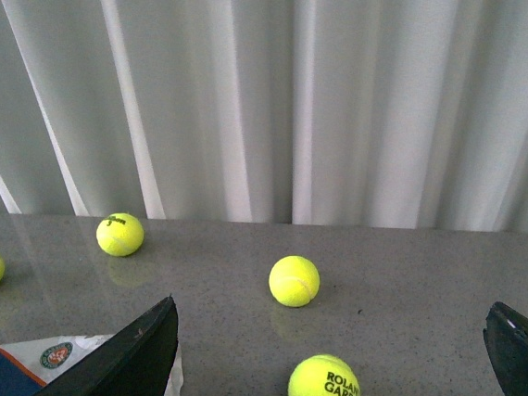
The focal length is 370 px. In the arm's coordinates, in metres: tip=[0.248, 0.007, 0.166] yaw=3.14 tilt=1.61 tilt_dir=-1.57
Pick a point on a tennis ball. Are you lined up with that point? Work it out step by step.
Tennis ball: pixel (324, 391)
Spot straight below the gripper: below the image
Offset right in the image ≈ 0.012 m
Offset up in the image ≈ 0.143 m
Image right, in the arm's axes = (cos(yaw), sin(yaw)) = (cos(3.14), sin(3.14)) = (-1.000, 0.002)
Image up, in the arm's axes = (-sin(yaw), cos(yaw)) = (-0.002, -1.000)
Move = offset right * image right + offset up * image up = 0.012 * (-1.000, 0.002) + 0.143 * (-0.002, -1.000) = (-0.012, -0.143) m
New position = tip + move = (0.248, 0.007) + (-0.012, -0.143) = (0.236, -0.136) m
Length of the move = sqrt((-0.012)^2 + (-0.143)^2) = 0.144 m
Lined up (within 0.02 m)? 0.144 >= 0.02, so no
